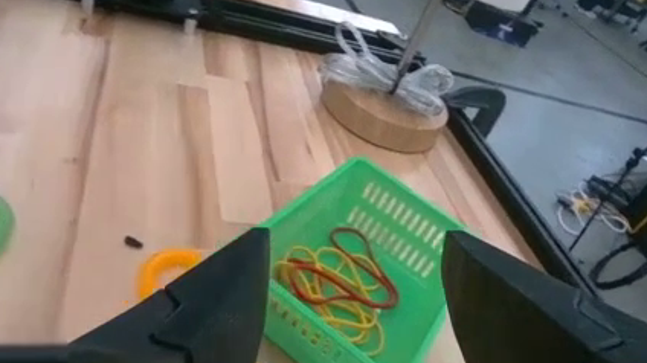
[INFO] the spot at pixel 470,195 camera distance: 50.1cm
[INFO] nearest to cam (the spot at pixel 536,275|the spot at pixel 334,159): The spot at pixel 536,275
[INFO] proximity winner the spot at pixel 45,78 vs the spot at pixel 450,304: The spot at pixel 450,304
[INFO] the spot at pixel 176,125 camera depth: 42.0cm
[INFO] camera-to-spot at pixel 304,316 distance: 25.6cm
